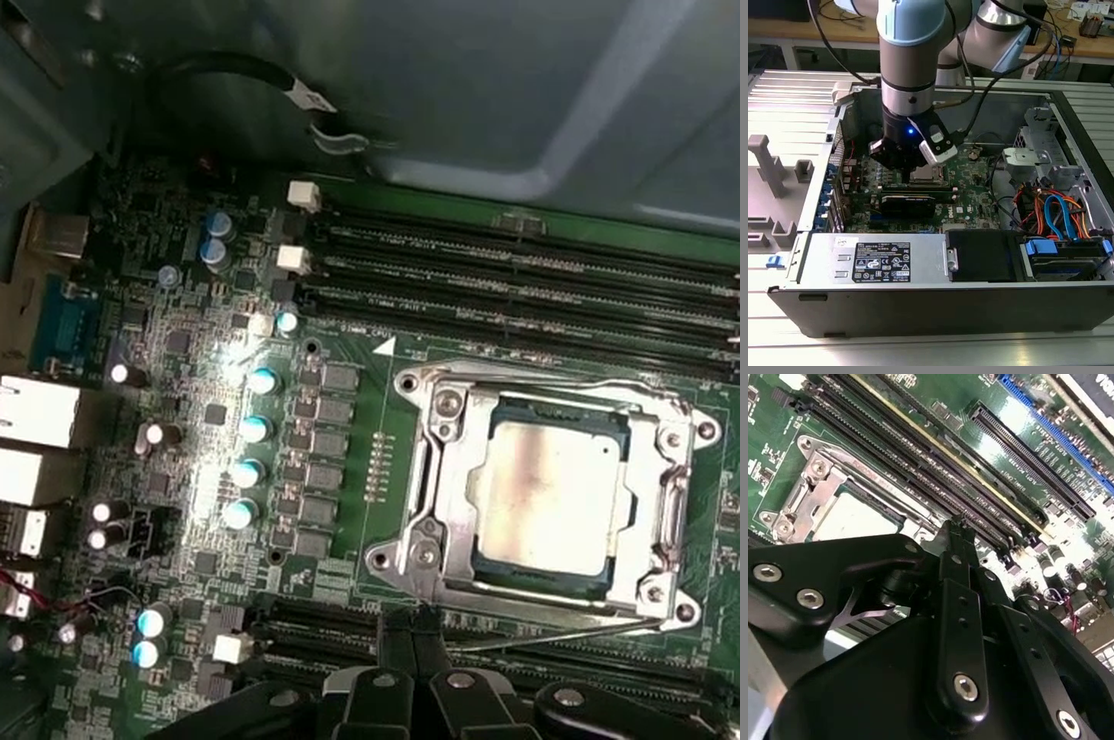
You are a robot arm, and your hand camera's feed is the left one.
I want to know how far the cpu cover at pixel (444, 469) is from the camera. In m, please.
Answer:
About 0.186 m
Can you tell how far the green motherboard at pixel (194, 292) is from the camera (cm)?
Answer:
About 19.8 cm
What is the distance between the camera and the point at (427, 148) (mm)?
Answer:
About 184 mm
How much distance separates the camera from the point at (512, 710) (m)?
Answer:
About 0.105 m
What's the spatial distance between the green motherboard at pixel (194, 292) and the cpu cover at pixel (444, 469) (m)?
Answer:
About 0.098 m
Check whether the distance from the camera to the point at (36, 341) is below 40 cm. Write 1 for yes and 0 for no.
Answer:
1
